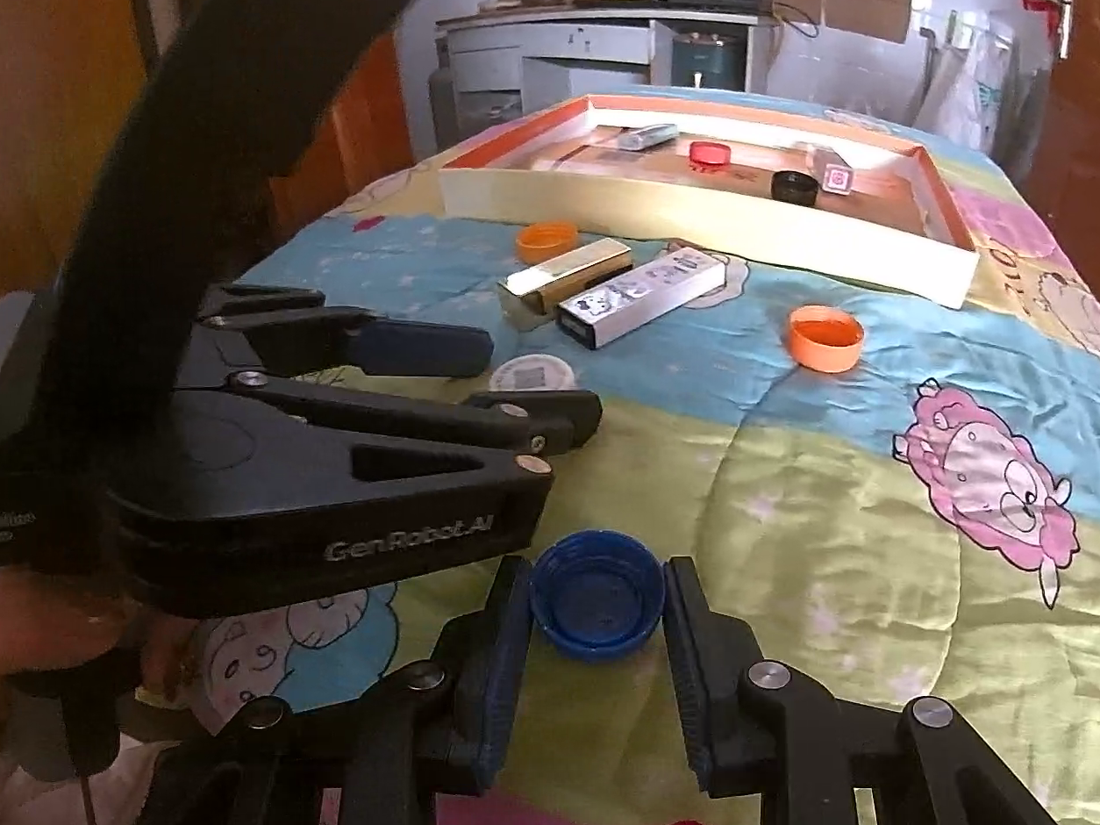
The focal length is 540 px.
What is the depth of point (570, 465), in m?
0.165
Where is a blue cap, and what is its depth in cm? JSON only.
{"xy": [599, 584], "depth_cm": 12.1}
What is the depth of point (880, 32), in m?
1.420
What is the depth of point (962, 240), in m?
0.223
